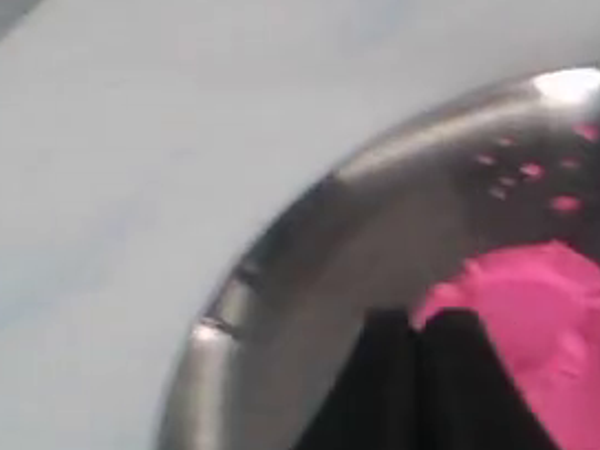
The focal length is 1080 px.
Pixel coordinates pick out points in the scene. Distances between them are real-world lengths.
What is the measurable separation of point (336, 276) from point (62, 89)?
304 millimetres

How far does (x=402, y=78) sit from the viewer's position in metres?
0.520

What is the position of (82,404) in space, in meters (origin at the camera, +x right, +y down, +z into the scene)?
(-0.086, 0.071, 0.460)

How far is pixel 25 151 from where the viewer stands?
0.635m

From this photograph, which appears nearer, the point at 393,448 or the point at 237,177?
the point at 393,448

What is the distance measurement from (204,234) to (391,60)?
5.03 inches

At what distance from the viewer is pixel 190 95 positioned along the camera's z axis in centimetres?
59.8

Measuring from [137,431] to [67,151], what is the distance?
22.4 cm

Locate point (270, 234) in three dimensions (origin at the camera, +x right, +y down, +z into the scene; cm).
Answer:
(-1.2, 0.4, 44.8)

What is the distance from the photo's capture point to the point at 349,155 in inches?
19.44

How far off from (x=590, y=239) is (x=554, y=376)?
0.098m

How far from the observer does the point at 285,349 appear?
16.57 inches

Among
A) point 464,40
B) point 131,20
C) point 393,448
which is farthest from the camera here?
point 131,20

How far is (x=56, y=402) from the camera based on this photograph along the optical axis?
468 mm

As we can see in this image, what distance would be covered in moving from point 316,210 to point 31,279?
16.2cm

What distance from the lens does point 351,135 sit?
0.504 metres

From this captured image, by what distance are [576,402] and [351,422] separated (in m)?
0.228

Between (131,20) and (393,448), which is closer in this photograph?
(393,448)

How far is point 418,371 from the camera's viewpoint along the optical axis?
101 mm

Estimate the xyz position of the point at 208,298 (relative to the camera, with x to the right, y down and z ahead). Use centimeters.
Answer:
(-3.8, 3.0, 46.7)

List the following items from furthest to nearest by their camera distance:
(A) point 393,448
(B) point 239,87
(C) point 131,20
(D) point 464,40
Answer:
(C) point 131,20 > (B) point 239,87 > (D) point 464,40 > (A) point 393,448

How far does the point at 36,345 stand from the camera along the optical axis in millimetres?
500
